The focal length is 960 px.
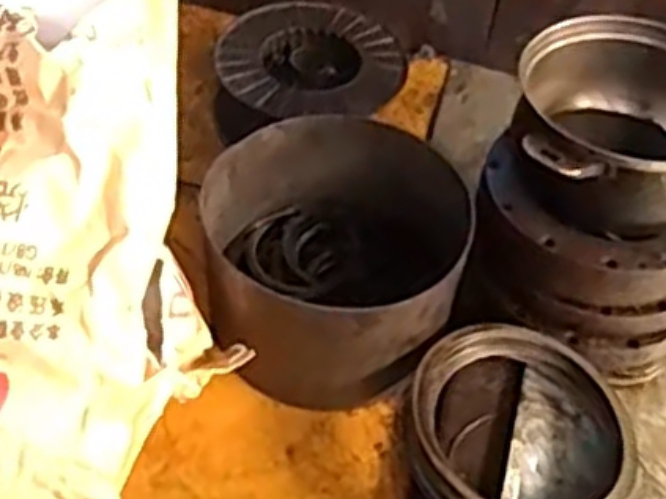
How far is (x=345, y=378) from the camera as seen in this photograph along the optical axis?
0.906 m

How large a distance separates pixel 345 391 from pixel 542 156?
0.943ft

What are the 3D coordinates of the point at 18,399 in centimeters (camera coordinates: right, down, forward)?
(-23.8, 11.2, 74.3)

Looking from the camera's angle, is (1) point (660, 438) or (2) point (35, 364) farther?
(1) point (660, 438)

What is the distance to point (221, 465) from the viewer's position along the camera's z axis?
92.5 cm

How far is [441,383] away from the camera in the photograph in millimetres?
926

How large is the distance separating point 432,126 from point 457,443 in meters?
0.441

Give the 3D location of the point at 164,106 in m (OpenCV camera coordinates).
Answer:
(-0.145, -0.123, 0.817)

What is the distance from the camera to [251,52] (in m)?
1.151

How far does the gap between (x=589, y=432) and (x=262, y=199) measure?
0.402 m

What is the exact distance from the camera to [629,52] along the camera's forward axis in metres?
0.966

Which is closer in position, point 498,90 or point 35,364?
point 35,364

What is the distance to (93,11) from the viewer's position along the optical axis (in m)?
0.797

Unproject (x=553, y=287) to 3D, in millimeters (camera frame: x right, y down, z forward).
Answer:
(208, 34, 922)

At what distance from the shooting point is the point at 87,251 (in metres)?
0.770

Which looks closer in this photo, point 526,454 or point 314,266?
point 526,454

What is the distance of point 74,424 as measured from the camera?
30.06 inches

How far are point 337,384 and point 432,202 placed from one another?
227 millimetres

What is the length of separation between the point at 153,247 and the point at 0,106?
17.2 centimetres

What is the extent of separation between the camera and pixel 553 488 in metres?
0.889

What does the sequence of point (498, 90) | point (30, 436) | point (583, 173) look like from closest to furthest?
point (30, 436)
point (583, 173)
point (498, 90)

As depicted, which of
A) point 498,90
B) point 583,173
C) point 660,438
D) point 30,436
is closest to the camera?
point 30,436

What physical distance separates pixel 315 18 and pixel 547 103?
33.6cm
